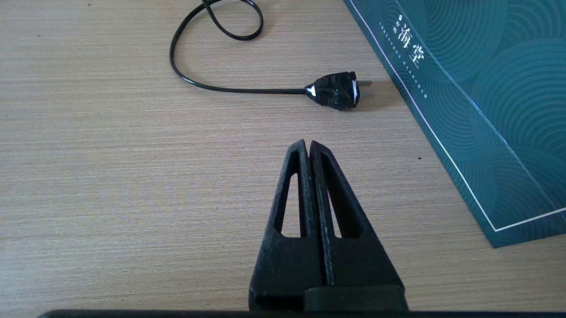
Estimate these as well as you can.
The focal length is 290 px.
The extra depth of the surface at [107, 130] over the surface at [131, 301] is 0.053 metres.
